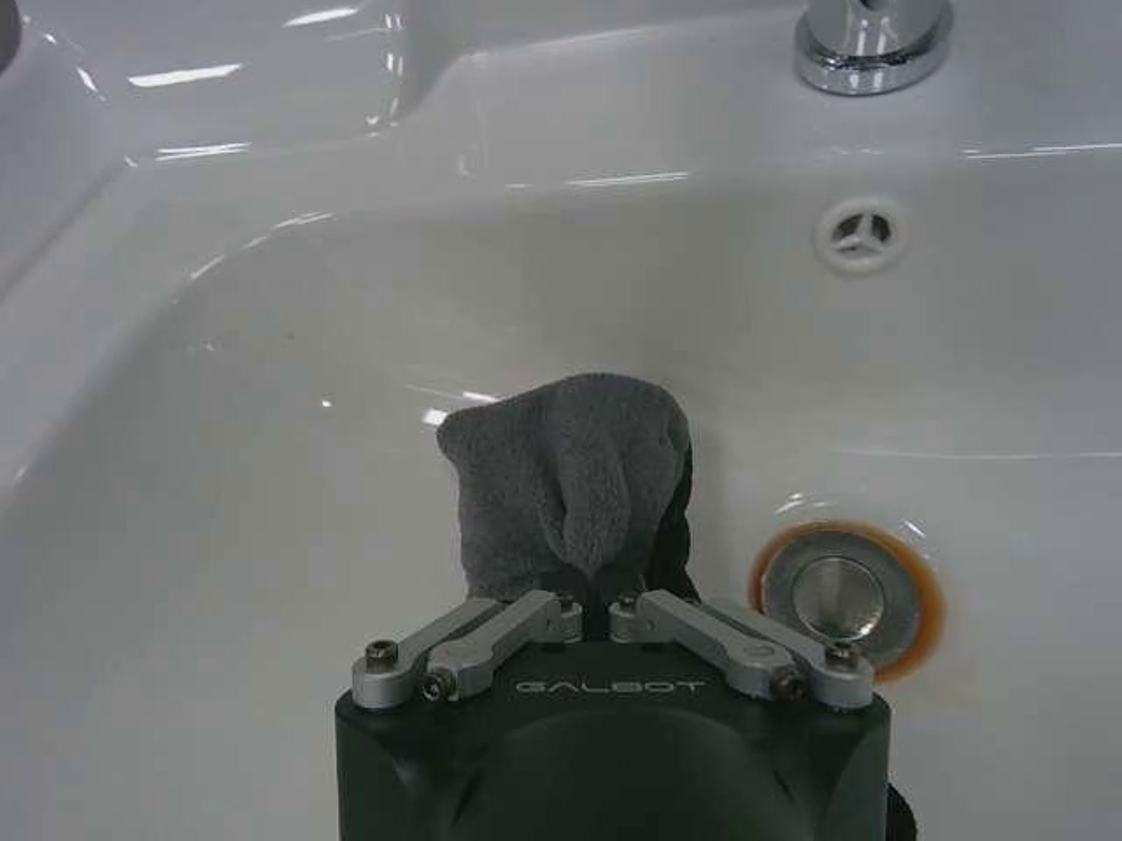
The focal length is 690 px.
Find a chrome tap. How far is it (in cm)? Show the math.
Location: (873, 39)
Edge pixels: (796, 48), (944, 48)
Span in the image = 944 - 796 = 148 px
Physical span ≈ 4.7 cm
Depth = focal length × physical span / span in the image = 690 × 4.7 / 148 = 21.9 cm
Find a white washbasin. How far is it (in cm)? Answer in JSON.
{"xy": [263, 526], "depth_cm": 30.0}
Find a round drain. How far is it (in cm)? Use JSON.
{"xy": [844, 593], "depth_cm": 26.7}
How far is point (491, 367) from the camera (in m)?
0.302
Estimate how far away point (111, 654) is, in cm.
26.6
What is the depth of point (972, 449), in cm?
26.3
